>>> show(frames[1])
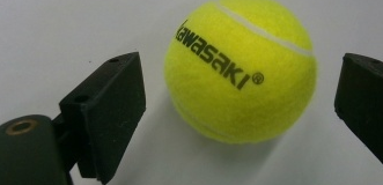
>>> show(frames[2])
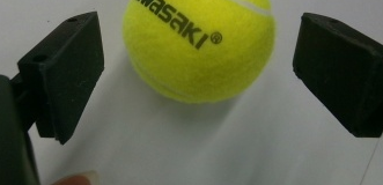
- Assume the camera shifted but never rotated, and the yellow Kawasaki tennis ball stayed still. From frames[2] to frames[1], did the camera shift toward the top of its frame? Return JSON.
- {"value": "yes"}
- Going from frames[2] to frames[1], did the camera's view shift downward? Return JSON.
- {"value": "no"}
